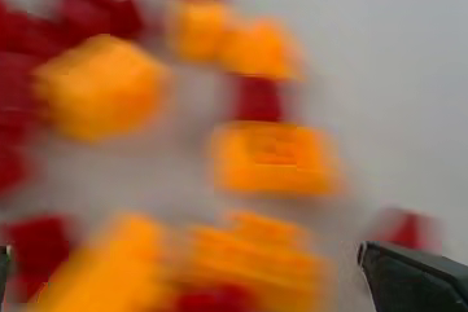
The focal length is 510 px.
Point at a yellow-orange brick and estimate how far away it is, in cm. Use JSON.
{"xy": [101, 89], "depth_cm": 22.9}
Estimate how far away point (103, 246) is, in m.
0.187
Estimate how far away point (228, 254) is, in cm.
19.0
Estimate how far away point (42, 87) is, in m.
0.237
